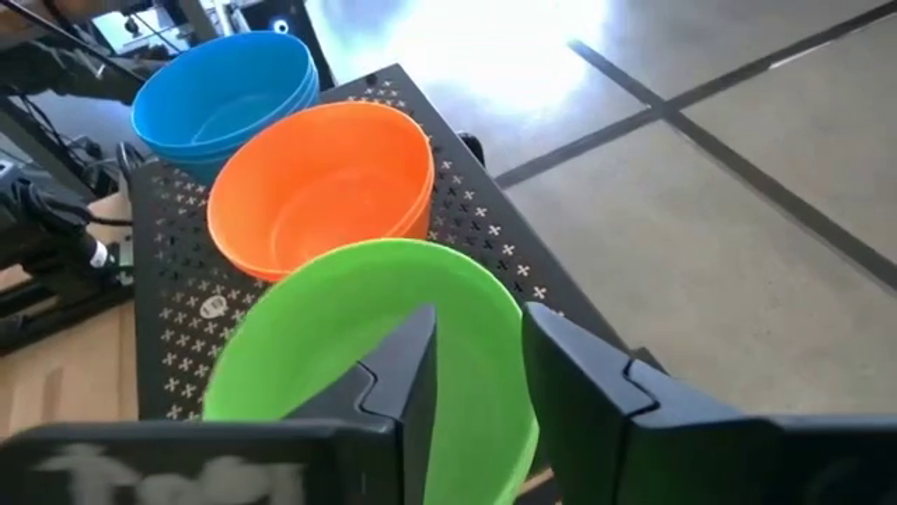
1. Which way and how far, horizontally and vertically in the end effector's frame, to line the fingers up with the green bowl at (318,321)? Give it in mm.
68 millimeters to the left, then 46 millimeters down
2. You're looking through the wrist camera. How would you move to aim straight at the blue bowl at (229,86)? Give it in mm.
171 millimeters to the left, then 50 millimeters up
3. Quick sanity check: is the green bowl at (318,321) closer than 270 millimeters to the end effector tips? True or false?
true
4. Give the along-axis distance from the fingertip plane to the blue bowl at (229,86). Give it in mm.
257 millimeters
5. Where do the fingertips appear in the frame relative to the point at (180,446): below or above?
above
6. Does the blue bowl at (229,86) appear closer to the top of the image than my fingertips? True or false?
true
